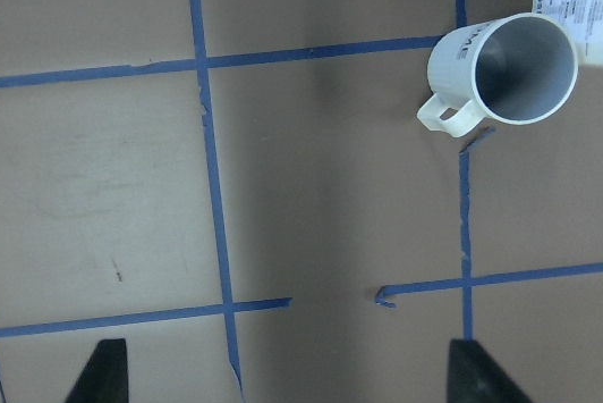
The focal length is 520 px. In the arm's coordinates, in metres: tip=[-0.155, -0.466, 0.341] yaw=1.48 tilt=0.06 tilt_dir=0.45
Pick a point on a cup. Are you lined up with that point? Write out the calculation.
Cup: pixel (508, 70)
Spot straight below the gripper: (244, 165)
Offset right in the picture ~ 0.242 m
Offset up in the picture ~ 0.086 m
Picture right, in the arm's axes = (cos(yaw), sin(yaw)) = (cos(1.48), sin(1.48)) = (0.091, 0.996)
Picture up, in the arm's axes = (-sin(yaw), cos(yaw)) = (-0.996, 0.091)
Move = offset right * picture right + offset up * picture up = 0.242 * (0.091, 0.996) + 0.086 * (-0.996, 0.091) = (-0.064, 0.249) m
New position = tip + move = (-0.155, -0.466) + (-0.064, 0.249) = (-0.219, -0.217) m
Length of the move = sqrt((-0.064)**2 + 0.249**2) = 0.257 m
Lined up (within 0.02 m)? 0.257 >= 0.02, so no
